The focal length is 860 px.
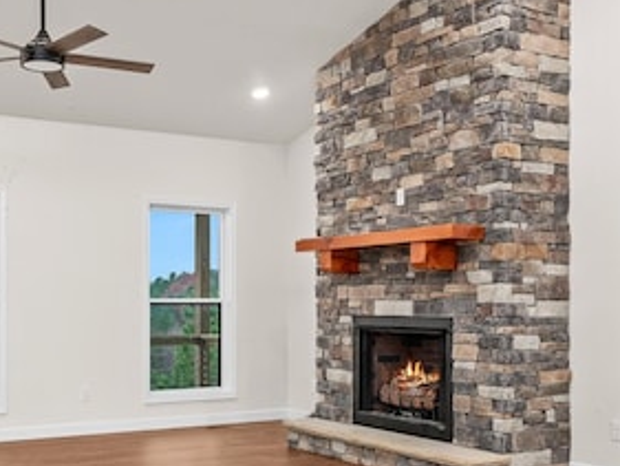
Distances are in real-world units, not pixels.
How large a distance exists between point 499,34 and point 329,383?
290cm

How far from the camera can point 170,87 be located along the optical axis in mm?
6933

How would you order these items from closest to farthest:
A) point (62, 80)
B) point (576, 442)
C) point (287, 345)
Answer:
point (62, 80)
point (576, 442)
point (287, 345)

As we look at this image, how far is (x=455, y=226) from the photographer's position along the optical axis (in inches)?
216

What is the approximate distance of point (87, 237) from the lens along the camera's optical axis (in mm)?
7396

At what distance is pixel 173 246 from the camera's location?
8188 mm

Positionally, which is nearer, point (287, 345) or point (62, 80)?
point (62, 80)

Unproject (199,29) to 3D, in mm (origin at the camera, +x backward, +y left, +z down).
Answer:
(-6139, 788, -1430)

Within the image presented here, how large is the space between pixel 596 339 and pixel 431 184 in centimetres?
143

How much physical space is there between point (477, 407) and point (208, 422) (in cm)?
315

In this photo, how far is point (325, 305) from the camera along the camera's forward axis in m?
6.96

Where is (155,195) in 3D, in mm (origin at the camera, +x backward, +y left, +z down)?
(-7824, 1419, -343)

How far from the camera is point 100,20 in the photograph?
574 centimetres

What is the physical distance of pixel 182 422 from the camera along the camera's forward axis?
7789 millimetres

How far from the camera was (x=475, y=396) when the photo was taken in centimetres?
561

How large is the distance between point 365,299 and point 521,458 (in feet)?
5.48

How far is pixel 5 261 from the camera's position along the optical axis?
6936mm

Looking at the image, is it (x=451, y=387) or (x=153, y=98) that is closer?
(x=451, y=387)

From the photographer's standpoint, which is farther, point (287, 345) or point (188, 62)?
point (287, 345)

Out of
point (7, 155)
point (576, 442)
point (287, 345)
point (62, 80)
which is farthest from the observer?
point (287, 345)

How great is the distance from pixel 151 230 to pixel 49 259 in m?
1.12

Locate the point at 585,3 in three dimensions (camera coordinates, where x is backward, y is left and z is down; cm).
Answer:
(-590, -174, -146)

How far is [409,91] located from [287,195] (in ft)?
8.76
